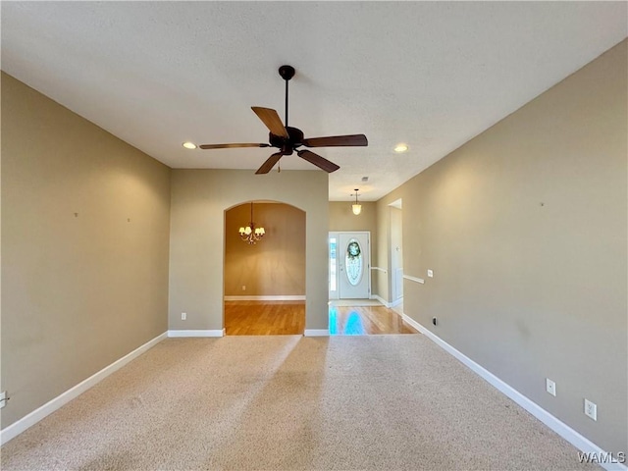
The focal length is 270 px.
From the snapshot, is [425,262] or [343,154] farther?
[425,262]

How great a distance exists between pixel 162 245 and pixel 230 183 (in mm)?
1466

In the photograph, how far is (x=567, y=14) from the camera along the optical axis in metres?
1.54

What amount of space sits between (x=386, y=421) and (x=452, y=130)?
303 cm

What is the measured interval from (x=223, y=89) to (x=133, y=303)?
3.03 meters

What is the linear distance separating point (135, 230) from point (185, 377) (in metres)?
2.03

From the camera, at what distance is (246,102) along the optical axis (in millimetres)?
2480

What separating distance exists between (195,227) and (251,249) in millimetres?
3341

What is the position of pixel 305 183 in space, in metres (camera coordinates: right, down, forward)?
(-0.14, -0.89, 4.66)

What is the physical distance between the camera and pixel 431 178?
4406 millimetres

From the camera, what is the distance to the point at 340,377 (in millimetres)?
3123

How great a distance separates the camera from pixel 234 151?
3729 mm

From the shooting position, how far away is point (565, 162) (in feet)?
6.96

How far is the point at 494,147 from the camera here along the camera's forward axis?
2936mm

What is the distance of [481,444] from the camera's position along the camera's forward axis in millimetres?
2045

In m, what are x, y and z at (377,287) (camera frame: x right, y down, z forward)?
(1.85, 1.54, 7.93)

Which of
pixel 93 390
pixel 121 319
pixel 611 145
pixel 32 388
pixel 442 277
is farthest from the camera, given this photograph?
pixel 442 277

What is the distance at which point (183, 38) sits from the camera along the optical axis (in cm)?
173

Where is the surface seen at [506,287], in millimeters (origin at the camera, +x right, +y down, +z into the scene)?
(1953, 522, 2746)

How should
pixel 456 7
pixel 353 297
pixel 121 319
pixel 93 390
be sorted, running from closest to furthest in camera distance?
pixel 456 7, pixel 93 390, pixel 121 319, pixel 353 297

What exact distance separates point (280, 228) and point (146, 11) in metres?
6.44

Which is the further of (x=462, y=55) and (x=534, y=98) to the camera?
(x=534, y=98)

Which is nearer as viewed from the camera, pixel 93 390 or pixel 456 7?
pixel 456 7
